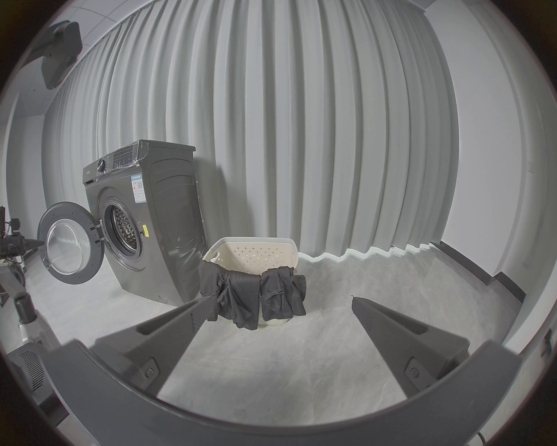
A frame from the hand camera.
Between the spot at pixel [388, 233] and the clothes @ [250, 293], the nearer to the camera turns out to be the clothes @ [250, 293].
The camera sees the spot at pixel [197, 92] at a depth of 72.3 cm.
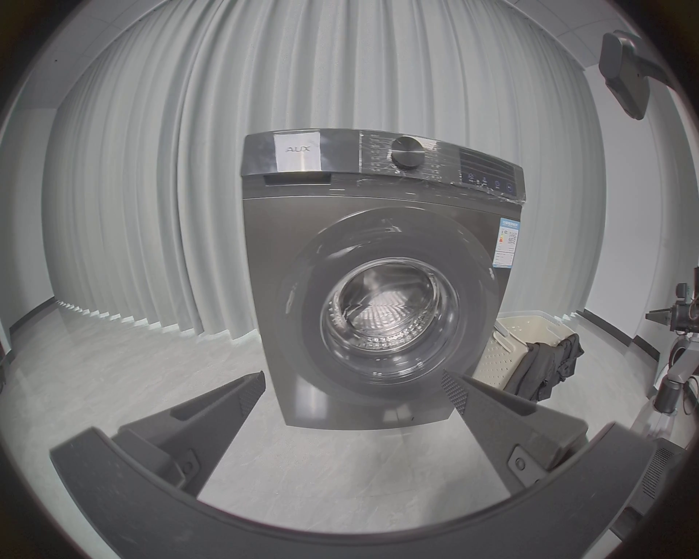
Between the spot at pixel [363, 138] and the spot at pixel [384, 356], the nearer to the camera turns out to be the spot at pixel [363, 138].
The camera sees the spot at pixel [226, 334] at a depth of 101.0 cm.
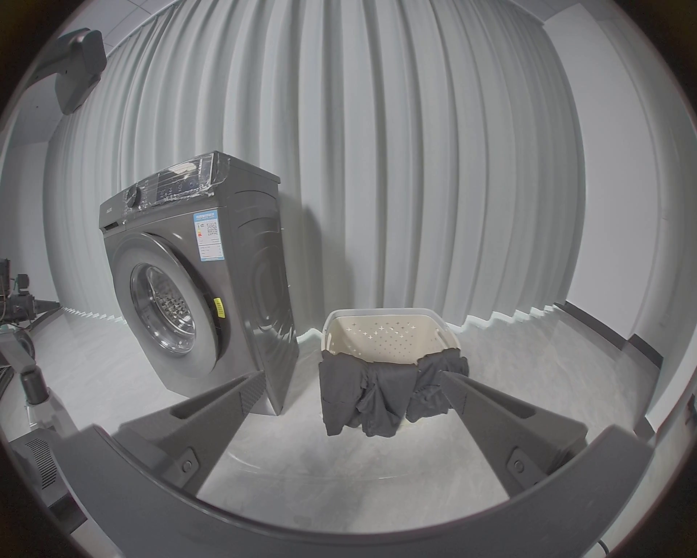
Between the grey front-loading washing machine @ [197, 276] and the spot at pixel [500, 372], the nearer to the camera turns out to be the grey front-loading washing machine @ [197, 276].
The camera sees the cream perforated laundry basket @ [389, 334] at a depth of 68.7 cm.
